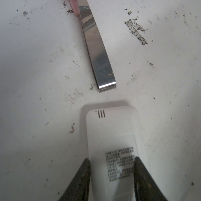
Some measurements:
**Advance the TCP 4 cm along its approach direction: would it remain short of the white remote control near (111, 132)? Return a boolean.**
false

**Looking through the wrist camera, do I go up or down to face the white remote control near (111, 132) head-on?**
up

